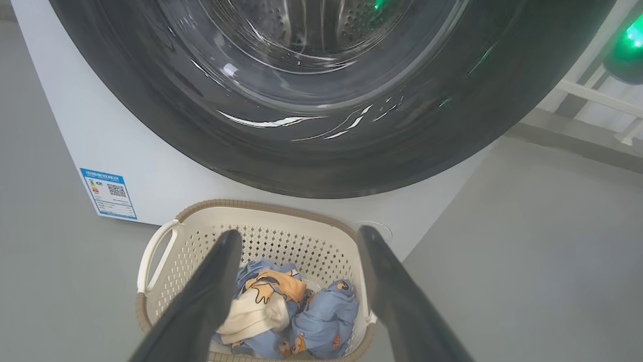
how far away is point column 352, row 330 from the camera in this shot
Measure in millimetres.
392 mm
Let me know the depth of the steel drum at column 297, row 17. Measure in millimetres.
334 mm
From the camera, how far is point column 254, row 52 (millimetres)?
350 mm
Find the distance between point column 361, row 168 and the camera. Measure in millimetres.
365 mm
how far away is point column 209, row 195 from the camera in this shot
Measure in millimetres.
454 mm
